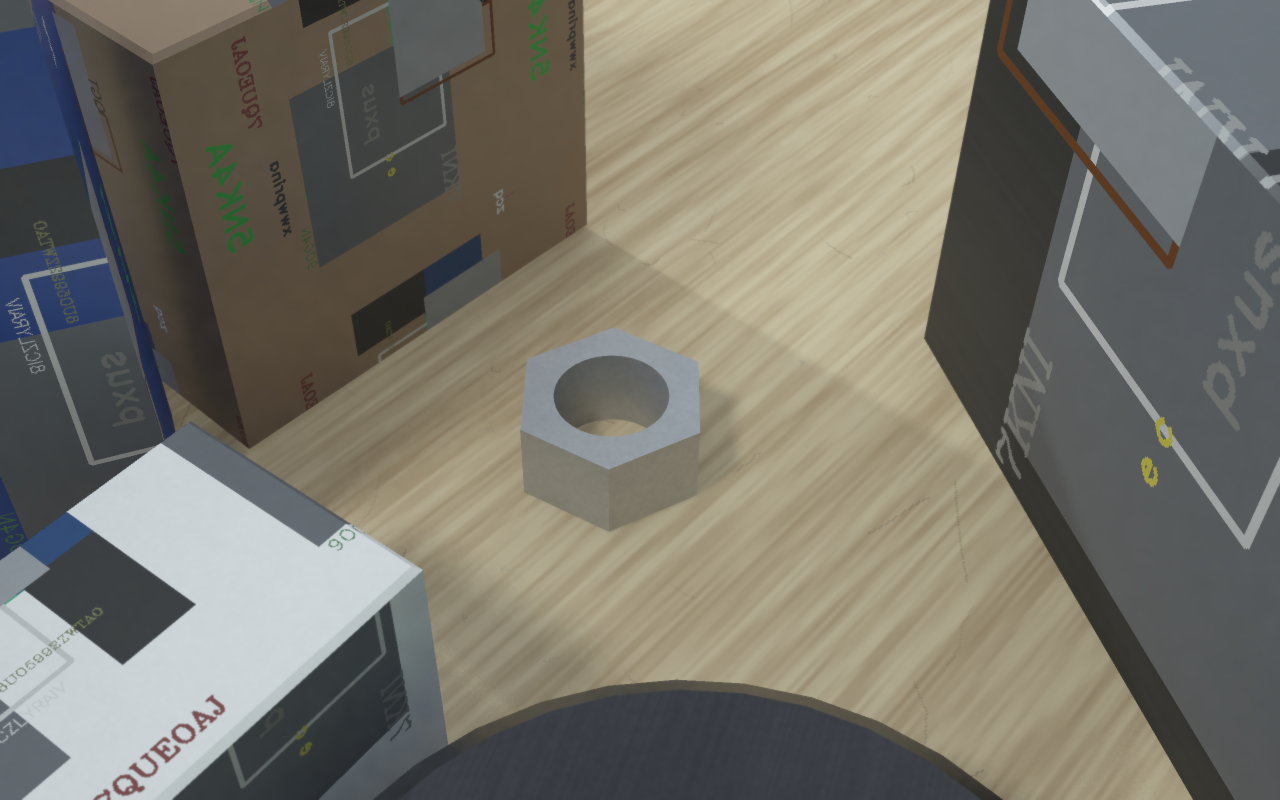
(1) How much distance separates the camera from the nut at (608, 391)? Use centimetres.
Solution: approximately 22.8 centimeters
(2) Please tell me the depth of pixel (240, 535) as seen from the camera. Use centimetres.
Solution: approximately 15.8 centimeters
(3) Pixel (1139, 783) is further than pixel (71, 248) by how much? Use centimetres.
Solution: approximately 2.6 centimeters
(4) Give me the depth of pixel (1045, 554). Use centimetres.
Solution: approximately 21.4 centimeters
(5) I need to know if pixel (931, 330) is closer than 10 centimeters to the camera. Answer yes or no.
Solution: no
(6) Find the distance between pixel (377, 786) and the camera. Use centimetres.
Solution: approximately 16.9 centimeters
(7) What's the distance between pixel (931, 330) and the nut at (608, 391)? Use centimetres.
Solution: approximately 5.5 centimeters
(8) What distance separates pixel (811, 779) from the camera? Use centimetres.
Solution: approximately 14.8 centimeters
